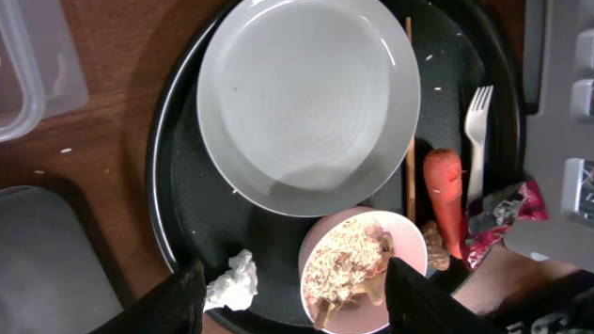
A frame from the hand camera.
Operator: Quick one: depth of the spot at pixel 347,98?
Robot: approximately 26.6 cm
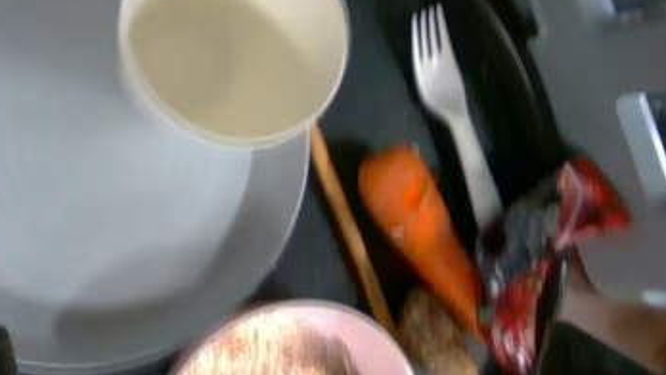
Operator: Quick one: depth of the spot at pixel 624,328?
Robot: approximately 40.2 cm
